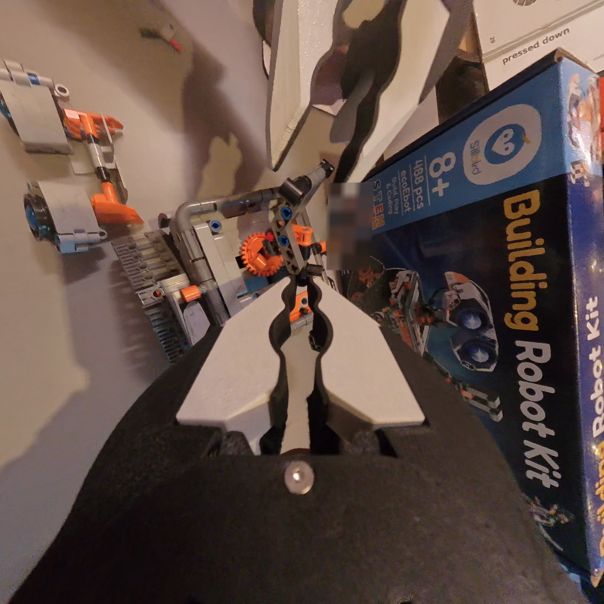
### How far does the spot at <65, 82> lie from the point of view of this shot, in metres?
0.202 metres

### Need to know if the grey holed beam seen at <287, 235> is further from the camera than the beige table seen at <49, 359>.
no

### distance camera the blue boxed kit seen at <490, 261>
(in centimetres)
18.2 centimetres

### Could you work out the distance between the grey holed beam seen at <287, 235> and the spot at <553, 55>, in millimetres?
177 millimetres

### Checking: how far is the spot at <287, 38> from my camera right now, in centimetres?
9.8 centimetres

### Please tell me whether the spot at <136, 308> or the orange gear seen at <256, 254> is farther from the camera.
the spot at <136, 308>

